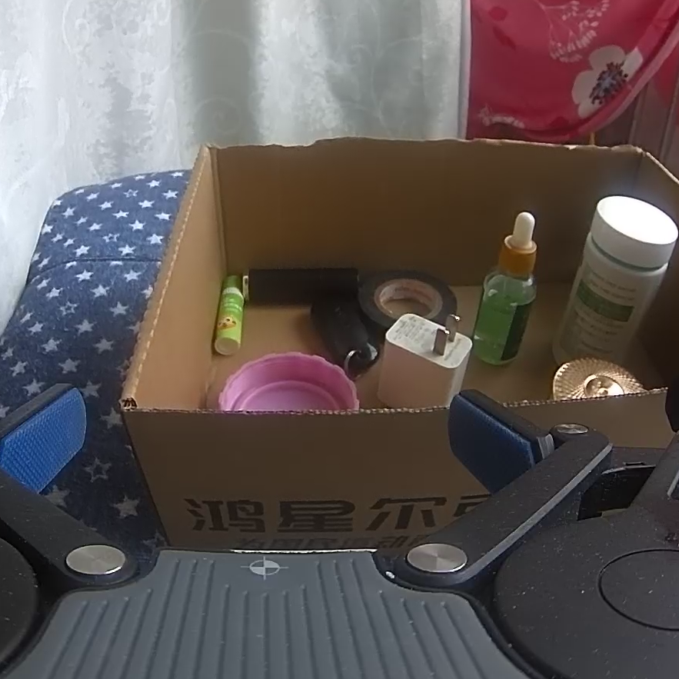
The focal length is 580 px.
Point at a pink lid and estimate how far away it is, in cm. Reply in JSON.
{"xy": [287, 382], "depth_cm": 31.3}
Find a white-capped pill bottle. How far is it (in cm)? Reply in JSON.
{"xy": [616, 281], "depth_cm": 27.1}
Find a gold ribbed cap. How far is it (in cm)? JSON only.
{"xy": [597, 378], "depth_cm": 25.8}
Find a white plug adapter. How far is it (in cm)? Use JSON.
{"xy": [422, 359], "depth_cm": 27.9}
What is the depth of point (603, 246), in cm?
27.3
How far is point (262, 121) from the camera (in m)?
0.997
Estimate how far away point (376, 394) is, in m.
0.318
